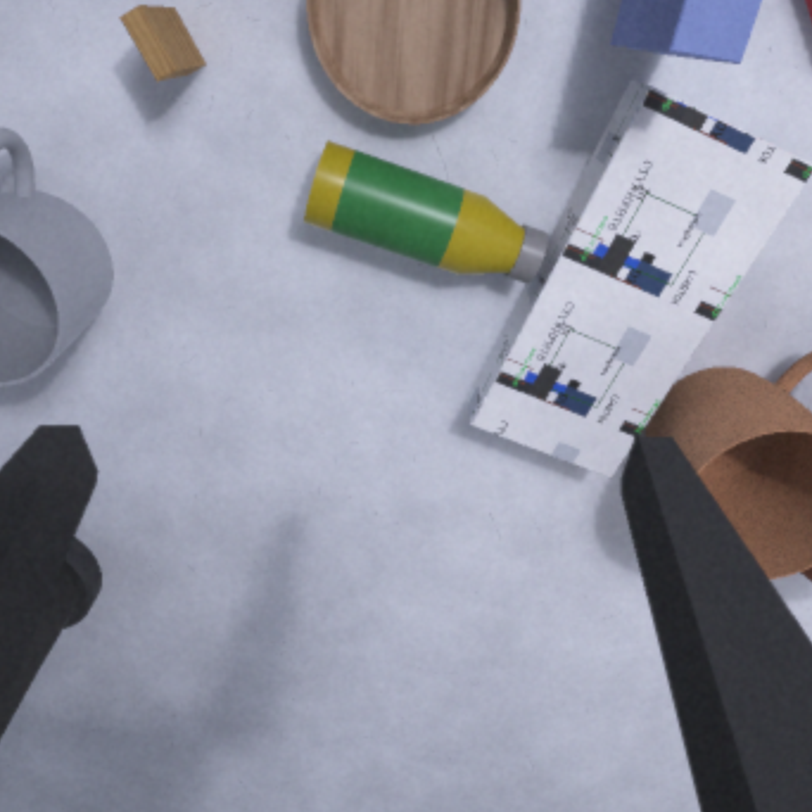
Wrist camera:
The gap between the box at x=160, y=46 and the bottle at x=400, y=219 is 0.074 meters.
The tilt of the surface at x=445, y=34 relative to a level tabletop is 0 degrees.
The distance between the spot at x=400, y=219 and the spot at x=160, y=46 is 0.136 meters.
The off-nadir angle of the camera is 28 degrees.
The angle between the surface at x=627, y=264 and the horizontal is 0 degrees.
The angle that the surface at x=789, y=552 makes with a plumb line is 1 degree.
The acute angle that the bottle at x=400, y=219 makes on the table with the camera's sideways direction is 19 degrees.
